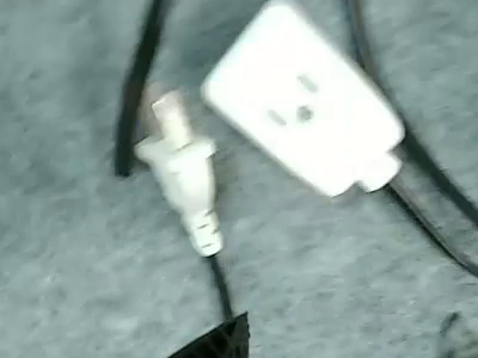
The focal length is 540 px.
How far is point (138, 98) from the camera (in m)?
0.158
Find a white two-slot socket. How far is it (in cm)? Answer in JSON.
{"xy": [283, 86], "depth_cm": 13.7}
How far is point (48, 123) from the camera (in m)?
0.162
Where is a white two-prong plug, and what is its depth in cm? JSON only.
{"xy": [177, 154], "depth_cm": 15.7}
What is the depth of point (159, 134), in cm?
16.3
